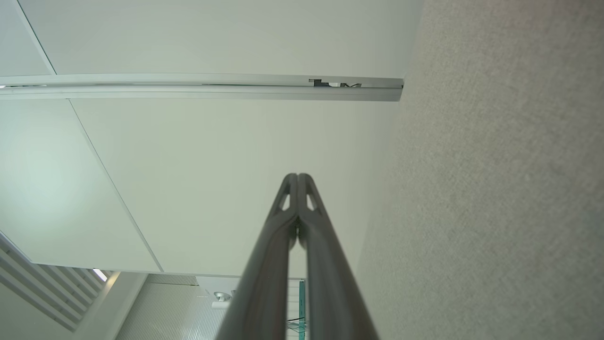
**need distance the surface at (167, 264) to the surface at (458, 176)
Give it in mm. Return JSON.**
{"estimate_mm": 1430}

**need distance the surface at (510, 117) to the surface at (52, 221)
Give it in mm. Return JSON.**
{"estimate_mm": 1634}

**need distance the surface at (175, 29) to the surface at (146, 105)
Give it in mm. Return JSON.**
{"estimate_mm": 256}

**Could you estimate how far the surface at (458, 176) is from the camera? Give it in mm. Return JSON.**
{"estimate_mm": 206}

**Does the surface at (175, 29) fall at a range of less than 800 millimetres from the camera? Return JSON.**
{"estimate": true}

